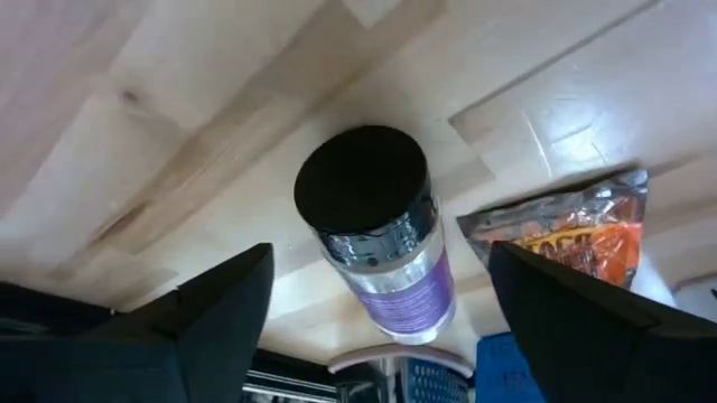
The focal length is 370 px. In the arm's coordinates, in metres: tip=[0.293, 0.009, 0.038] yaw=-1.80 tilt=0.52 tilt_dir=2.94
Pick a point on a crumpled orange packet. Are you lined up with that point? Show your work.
Crumpled orange packet: at (571, 234)
Where the gripper would land: (391, 250)
Gap right in the picture ~ 0.095 m
Gap up in the picture ~ -0.050 m (measured parallel to the ground, though from here the point appears above the landing spot)
Picture right, in the arm's axes = (cos(yaw), sin(yaw)) = (cos(-1.80), sin(-1.80)) = (-0.227, -0.974)
Picture up, in the arm's axes = (-sin(yaw), cos(yaw)) = (0.974, -0.227)
Move = gap right * picture right + gap up * picture up = 0.095 * (-0.227, -0.974) + (-0.050) * (0.974, -0.227) = (-0.070, -0.081) m
Goal = tip + move = (0.293, 0.009) + (-0.070, -0.081) = (0.223, -0.072) m
Length of the move = sqrt((-0.070)**2 + (-0.081)**2) = 0.107 m
Lined up (within 0.02 m)? 0.107 >= 0.02, so no
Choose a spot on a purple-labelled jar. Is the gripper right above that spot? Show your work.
Purple-labelled jar: at (375, 228)
Where the gripper would land: (391, 250)
Gap right in the picture ~ -0.005 m
Gap up in the picture ~ 0.011 m
Picture right, in the arm's axes = (cos(yaw), sin(yaw)) = (cos(-1.80), sin(-1.80)) = (-0.227, -0.974)
Picture up, in the arm's axes = (-sin(yaw), cos(yaw)) = (0.974, -0.227)
Move = gap right * picture right + gap up * picture up = -0.005 * (-0.227, -0.974) + 0.011 * (0.974, -0.227) = (0.012, 0.002) m
Goal = tip + move = (0.293, 0.009) + (0.012, 0.002) = (0.305, 0.011) m
Length of the move = sqrt(0.012**2 + 0.002**2) = 0.012 m
Lined up (within 0.02 m)? 0.012 < 0.02, so yes
